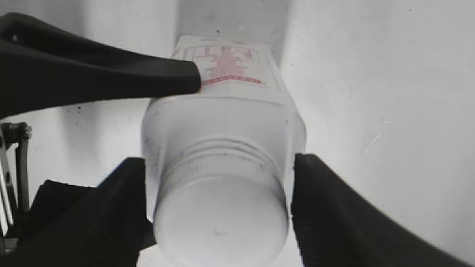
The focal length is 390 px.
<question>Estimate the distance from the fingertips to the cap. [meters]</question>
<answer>0.016 metres</answer>
